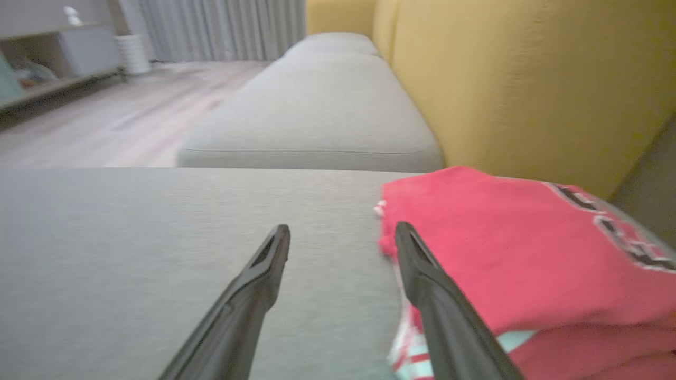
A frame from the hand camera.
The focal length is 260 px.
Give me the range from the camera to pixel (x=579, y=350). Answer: About 14.2 cm from the camera.
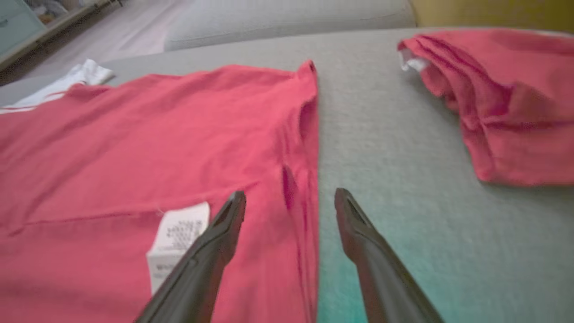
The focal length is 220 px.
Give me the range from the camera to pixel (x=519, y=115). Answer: About 11.1 cm from the camera.
